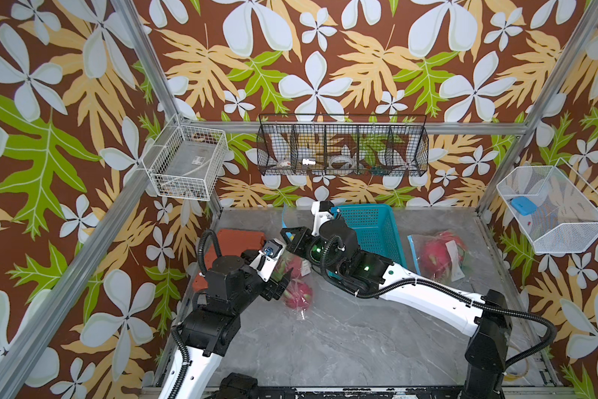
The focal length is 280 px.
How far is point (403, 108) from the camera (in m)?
0.908
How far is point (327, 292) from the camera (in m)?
0.976
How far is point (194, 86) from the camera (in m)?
0.855
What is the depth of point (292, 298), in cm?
79.1
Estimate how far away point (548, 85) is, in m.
0.837
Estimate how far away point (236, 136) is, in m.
0.989
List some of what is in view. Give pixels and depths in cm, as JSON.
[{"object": "blue sponge in basket", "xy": [524, 205], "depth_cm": 87.1}]
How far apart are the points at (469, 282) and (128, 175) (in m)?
1.110
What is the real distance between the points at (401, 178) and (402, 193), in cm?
8.0
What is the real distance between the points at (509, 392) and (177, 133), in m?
1.283
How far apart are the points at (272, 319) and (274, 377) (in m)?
0.181
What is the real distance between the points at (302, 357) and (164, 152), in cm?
74.4
